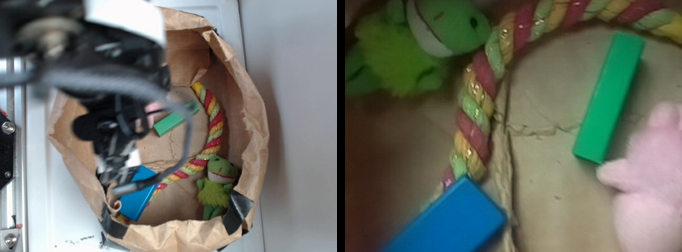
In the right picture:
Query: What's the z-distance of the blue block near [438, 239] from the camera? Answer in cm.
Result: It's about 19.8 cm away.
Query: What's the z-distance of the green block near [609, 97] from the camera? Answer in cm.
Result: It's about 19.7 cm away.
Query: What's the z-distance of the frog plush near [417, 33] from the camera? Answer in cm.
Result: It's about 19.8 cm away.
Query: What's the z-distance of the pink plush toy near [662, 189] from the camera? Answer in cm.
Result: It's about 18.7 cm away.
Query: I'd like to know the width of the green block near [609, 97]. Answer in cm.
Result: About 1.6 cm.
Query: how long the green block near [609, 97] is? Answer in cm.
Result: around 6.1 cm
